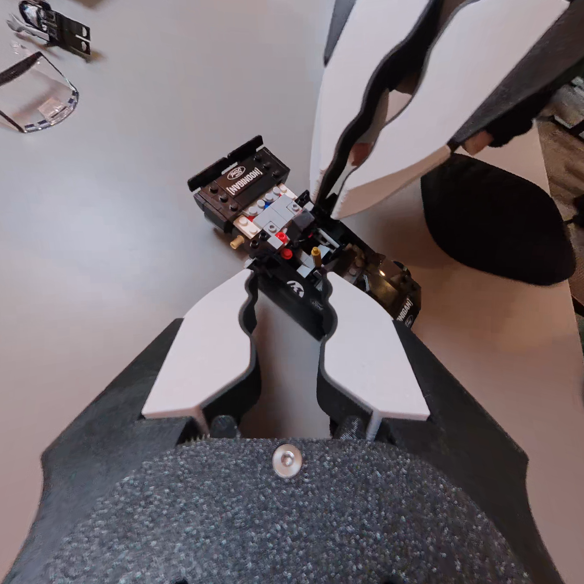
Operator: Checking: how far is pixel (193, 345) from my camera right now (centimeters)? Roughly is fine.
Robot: 8
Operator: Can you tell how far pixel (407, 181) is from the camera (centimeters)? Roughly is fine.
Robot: 10
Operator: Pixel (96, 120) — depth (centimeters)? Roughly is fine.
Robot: 17
